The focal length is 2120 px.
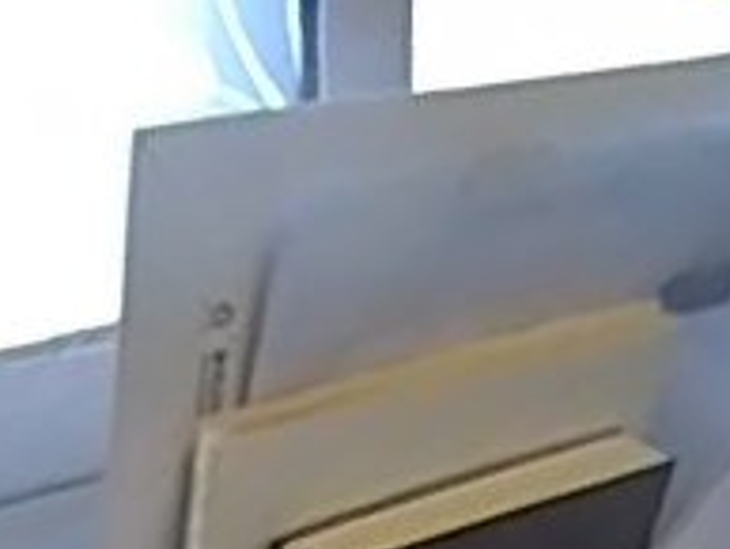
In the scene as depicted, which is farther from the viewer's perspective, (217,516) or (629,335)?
(629,335)

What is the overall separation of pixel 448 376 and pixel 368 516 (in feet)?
0.149

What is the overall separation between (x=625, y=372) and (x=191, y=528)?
0.522ft

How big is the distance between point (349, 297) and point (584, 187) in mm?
78

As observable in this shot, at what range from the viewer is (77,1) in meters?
0.866

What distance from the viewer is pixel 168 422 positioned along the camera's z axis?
1.825ft

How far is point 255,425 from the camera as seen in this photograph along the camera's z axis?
1.824 ft

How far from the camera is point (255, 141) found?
0.540 meters

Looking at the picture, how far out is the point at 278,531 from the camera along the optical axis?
559 mm

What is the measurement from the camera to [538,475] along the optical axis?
618 mm

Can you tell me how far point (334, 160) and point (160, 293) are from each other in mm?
56

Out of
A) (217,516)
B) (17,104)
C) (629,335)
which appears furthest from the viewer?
(17,104)

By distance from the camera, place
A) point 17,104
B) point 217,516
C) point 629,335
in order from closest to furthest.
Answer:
point 217,516
point 629,335
point 17,104

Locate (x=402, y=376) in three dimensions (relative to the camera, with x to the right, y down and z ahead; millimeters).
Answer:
(10, 28, 585)

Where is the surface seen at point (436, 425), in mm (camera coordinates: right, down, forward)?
(20, 42, 596)

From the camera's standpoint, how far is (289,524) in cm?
56.2

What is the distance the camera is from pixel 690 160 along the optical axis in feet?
2.035

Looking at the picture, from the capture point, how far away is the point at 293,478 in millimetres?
561

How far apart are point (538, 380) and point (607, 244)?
0.147 ft

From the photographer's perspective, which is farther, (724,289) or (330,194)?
(724,289)

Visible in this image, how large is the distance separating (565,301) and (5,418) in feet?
0.603

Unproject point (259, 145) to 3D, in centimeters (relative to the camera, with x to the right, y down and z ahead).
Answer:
(-2.7, -3.3, 54.0)

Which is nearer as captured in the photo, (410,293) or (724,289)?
(410,293)
